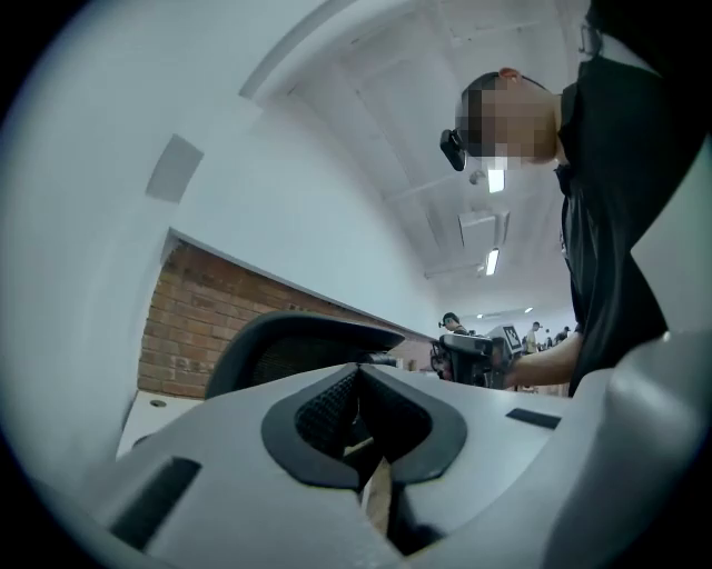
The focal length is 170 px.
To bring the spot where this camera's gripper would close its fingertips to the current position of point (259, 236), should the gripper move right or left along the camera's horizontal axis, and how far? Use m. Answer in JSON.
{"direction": "left", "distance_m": 0.513}

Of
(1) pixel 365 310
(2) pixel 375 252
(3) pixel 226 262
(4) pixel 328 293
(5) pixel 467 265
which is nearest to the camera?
(3) pixel 226 262

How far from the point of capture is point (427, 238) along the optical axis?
3009mm

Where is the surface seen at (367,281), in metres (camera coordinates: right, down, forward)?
(0.106, -0.007, 1.634)

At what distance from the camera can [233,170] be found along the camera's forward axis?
2.119 ft

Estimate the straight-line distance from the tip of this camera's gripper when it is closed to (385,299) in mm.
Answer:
1819

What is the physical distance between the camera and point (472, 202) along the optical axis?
222.9 cm

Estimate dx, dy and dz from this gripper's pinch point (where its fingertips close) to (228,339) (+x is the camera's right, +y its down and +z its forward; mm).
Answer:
(-635, 227, 573)

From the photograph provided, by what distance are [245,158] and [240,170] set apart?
0.10 meters

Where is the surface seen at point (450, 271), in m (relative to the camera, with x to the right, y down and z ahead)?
(2.132, -0.247, 3.556)

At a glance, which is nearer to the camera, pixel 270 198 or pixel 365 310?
pixel 270 198

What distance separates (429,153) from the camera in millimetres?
1670

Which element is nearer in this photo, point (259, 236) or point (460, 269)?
point (259, 236)

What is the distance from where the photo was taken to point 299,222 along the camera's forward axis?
1.03 m

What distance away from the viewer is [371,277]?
1.69 m

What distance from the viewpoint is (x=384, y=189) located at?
2.15 metres

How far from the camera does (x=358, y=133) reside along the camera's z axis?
1.48 metres

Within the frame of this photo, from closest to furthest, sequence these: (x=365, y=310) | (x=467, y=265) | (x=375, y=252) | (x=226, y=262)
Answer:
(x=226, y=262), (x=365, y=310), (x=375, y=252), (x=467, y=265)

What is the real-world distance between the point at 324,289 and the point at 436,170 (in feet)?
6.95

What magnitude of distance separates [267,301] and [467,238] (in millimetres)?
2829

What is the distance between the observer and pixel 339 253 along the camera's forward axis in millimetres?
1333

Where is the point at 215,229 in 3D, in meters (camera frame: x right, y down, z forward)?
(-0.626, -0.235, 0.596)

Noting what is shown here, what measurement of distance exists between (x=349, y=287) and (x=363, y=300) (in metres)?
0.21

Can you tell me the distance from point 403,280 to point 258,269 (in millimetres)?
2065

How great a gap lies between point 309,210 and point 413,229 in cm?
223.2

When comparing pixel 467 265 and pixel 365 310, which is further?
pixel 467 265

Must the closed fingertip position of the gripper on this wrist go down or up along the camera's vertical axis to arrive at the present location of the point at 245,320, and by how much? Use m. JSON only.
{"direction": "down", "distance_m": 0.146}
